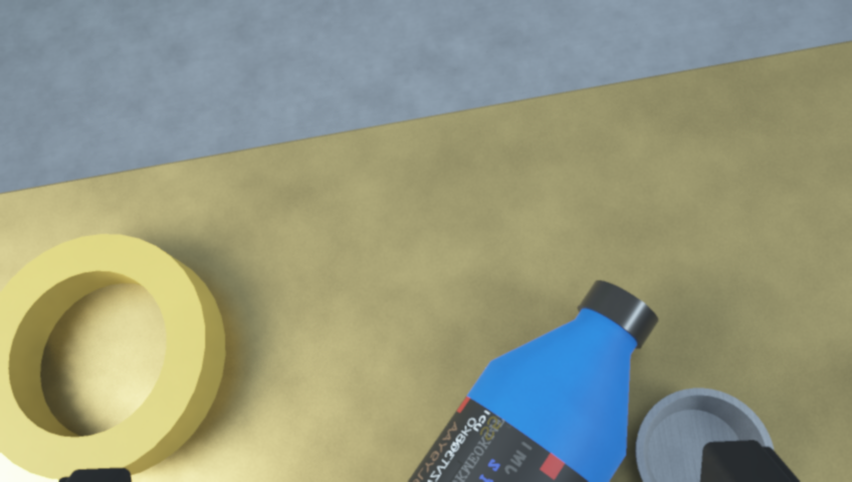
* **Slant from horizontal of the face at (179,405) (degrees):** 1
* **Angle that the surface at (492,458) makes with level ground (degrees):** 13
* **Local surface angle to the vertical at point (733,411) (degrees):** 11
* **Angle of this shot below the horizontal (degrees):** 71
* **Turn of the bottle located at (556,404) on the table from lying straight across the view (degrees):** 54
